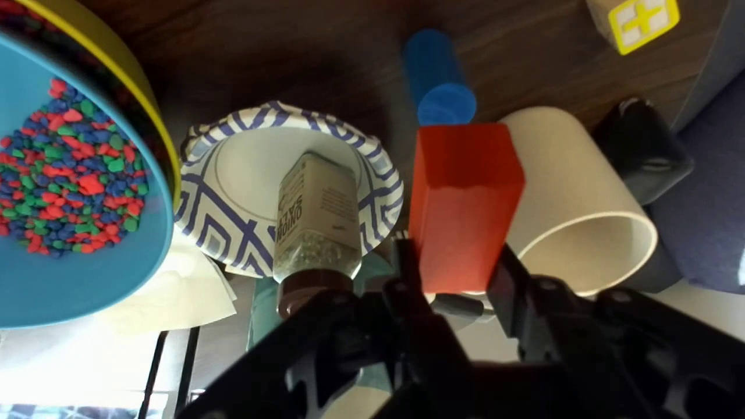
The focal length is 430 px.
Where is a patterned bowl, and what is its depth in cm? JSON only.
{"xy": [244, 150], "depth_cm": 28.2}
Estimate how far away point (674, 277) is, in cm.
136.6
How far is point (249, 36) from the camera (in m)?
0.23
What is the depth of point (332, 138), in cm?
28.1
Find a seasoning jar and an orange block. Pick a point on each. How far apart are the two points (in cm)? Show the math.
Seasoning jar: at (316, 248), depth ≈ 23.8 cm
Orange block: at (469, 178), depth ≈ 13.4 cm
Offset across the image ≈ 6.9 cm
Depth offset = 23.8 - 13.4 = 10.4 cm
Straight-line distance = √(offset across the image² + depth offset²) = √(6.9² + 10.4²) = 12.5 cm
